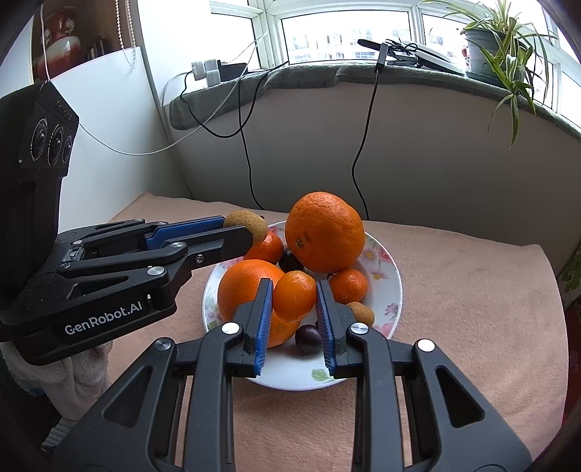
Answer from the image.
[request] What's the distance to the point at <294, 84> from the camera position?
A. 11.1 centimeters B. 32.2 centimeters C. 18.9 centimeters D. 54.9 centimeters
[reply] B.
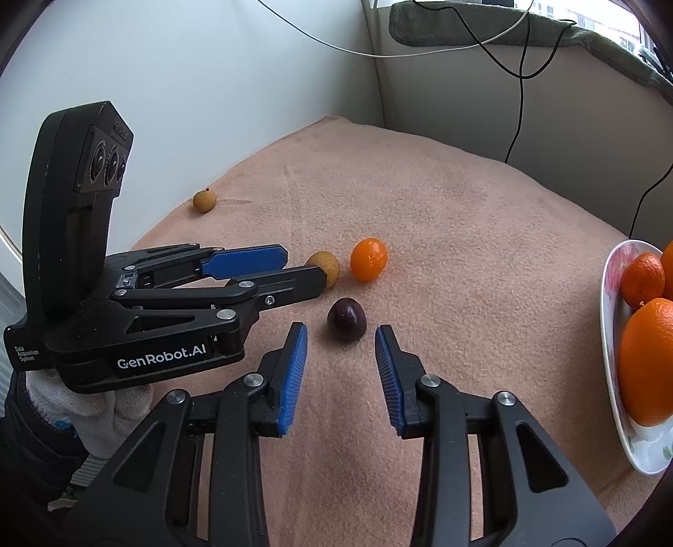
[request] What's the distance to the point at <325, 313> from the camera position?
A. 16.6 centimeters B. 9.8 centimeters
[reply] A.
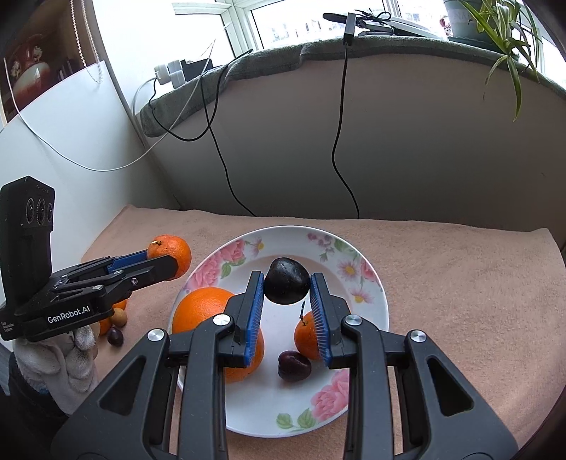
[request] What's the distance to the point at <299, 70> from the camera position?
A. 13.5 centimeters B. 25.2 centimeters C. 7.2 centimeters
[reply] B.
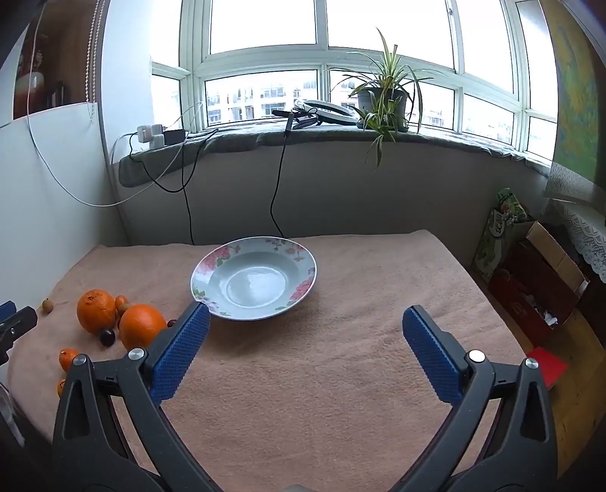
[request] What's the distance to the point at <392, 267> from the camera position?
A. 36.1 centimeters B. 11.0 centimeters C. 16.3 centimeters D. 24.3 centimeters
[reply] A.
